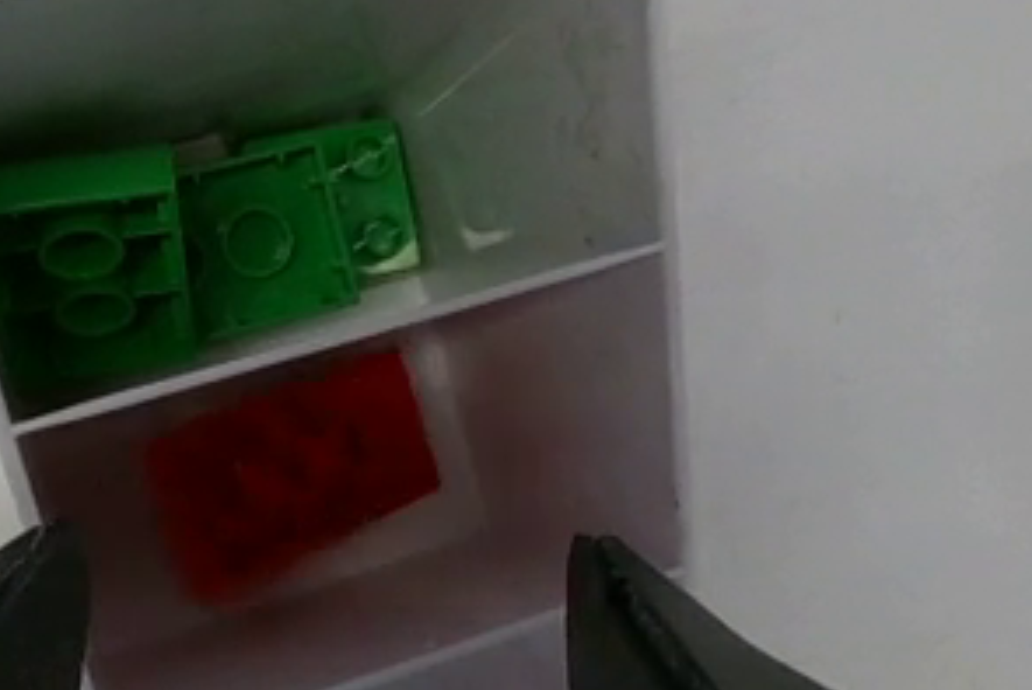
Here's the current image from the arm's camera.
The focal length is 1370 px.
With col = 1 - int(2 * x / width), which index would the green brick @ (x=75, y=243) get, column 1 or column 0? Column 1
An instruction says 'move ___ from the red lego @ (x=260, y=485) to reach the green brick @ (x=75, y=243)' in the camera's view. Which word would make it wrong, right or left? Right
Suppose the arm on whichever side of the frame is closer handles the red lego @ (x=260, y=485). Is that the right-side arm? No
